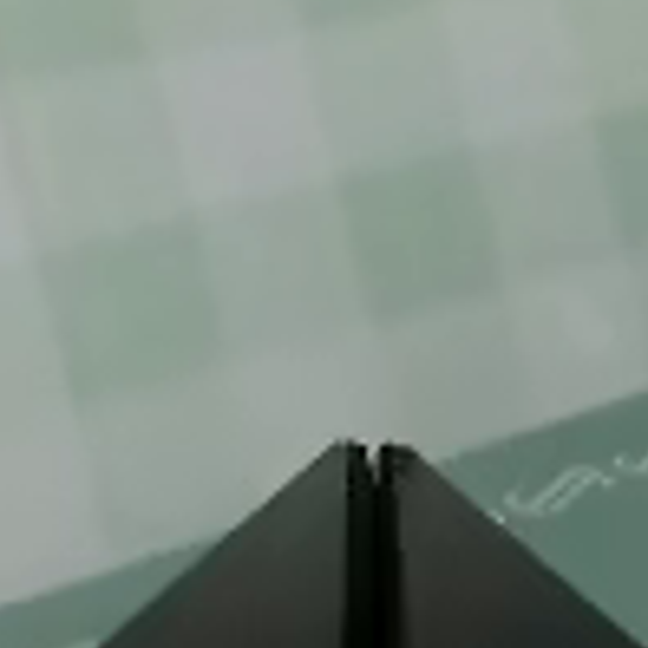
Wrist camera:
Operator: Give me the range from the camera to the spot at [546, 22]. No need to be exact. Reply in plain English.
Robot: Relative to the camera, the spot at [546, 22] sits at a depth of 42 centimeters.
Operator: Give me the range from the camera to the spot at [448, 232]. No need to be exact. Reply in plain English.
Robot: Relative to the camera, the spot at [448, 232] sits at a depth of 40 centimeters.
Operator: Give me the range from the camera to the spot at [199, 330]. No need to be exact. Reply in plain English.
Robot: Relative to the camera, the spot at [199, 330] sits at a depth of 37 centimeters.
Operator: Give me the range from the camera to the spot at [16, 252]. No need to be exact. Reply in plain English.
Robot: Relative to the camera, the spot at [16, 252] sits at a depth of 36 centimeters.
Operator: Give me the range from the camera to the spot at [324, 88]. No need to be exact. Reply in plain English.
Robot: Relative to the camera, the spot at [324, 88] sits at a depth of 39 centimeters.
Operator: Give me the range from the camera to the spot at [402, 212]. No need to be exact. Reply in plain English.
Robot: Relative to the camera, the spot at [402, 212] sits at a depth of 40 centimeters.
